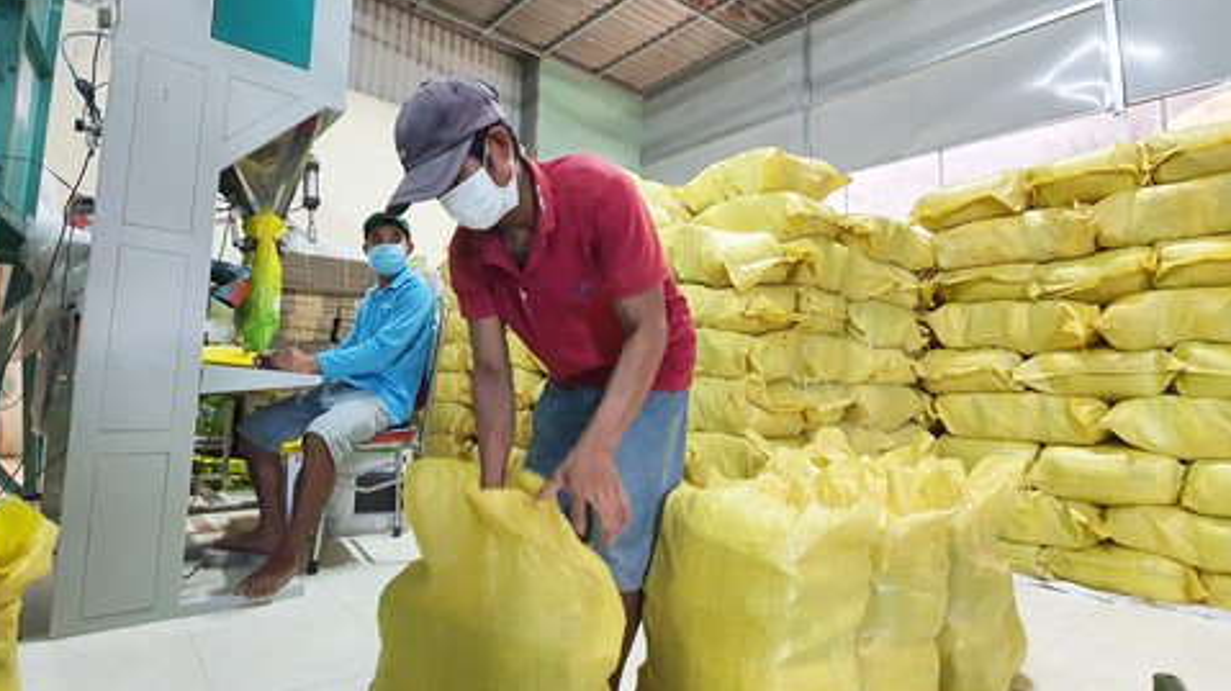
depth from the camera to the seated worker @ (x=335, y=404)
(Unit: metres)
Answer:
2.393 metres
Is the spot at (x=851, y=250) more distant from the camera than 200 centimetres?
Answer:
yes
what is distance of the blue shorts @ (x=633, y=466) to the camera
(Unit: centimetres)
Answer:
135.4 centimetres
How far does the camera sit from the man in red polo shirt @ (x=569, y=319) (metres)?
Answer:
1.375 metres
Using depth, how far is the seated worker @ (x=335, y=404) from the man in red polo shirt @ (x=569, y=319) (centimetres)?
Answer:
124.1 centimetres
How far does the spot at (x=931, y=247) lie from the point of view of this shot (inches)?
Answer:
117.6 inches
